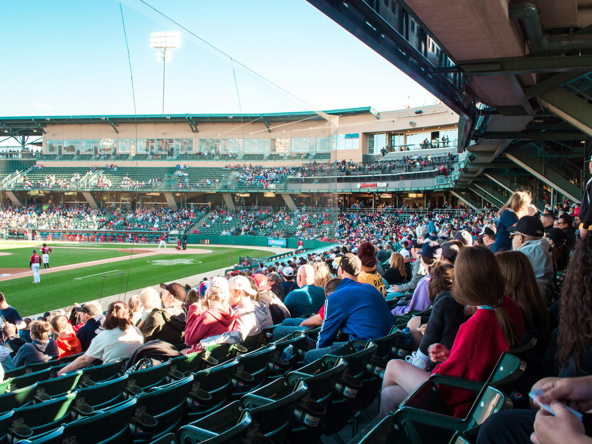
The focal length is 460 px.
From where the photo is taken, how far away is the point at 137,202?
47.7 feet

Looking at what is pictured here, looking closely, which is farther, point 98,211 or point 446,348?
point 98,211

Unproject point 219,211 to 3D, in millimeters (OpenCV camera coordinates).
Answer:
(-3491, -482, 20816)

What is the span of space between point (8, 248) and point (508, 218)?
28481 millimetres

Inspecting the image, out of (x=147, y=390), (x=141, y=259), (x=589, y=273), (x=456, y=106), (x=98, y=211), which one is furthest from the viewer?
(x=141, y=259)

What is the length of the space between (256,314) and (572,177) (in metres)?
15.8

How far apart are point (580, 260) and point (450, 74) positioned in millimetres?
8139

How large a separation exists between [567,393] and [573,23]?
7000 millimetres

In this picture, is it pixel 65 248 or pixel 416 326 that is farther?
pixel 65 248

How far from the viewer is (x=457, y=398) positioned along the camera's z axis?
2.59 meters

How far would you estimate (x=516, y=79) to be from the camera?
782 centimetres

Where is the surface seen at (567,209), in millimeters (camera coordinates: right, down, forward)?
(8455, -377, 14193)

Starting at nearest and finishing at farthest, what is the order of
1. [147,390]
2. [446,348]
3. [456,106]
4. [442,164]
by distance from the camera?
[446,348]
[147,390]
[456,106]
[442,164]

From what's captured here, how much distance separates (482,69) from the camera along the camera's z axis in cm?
698

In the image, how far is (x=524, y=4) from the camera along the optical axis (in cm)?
539

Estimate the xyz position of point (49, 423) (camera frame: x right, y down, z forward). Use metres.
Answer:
(-1.70, 1.39, 3.14)

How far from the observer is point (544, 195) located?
70.8 ft

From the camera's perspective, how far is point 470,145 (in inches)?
660

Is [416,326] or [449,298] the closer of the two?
[449,298]

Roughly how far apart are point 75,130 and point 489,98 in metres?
10.7

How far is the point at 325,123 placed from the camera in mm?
20466

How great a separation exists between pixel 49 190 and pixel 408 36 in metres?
10.8

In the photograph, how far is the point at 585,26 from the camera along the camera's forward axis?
7.29 metres
